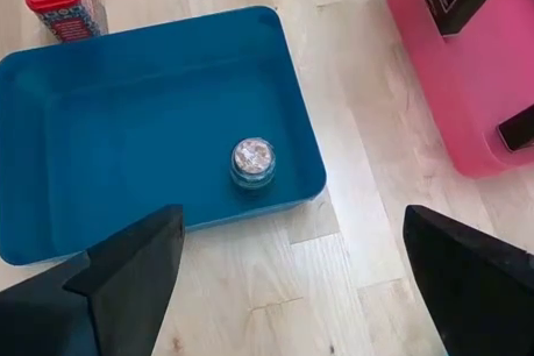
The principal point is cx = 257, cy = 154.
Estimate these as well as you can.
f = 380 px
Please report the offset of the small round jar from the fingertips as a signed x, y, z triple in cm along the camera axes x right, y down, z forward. -1.6, -1.8, 19.8
